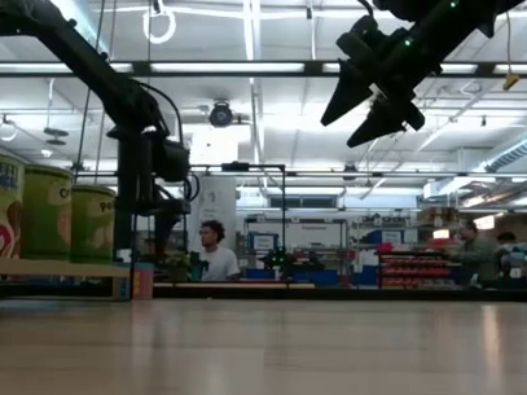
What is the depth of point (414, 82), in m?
0.516
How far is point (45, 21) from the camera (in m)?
0.573
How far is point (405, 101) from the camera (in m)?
0.572
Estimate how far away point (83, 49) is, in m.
0.624
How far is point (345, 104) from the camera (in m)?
0.511
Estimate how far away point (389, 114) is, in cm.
57.4
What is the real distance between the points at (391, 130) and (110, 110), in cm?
44.8
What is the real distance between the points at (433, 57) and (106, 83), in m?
0.470
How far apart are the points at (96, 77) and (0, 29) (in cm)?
13.1
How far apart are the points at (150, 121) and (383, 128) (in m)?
0.377
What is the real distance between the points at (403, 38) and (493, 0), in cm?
10.6
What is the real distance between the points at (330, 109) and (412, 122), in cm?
12.3
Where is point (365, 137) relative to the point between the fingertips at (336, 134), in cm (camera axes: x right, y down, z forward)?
4.3, 0.3, 1.1
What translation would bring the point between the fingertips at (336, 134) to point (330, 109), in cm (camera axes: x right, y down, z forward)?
-1.3, -2.1, -4.1
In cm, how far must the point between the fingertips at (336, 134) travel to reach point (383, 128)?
6.5
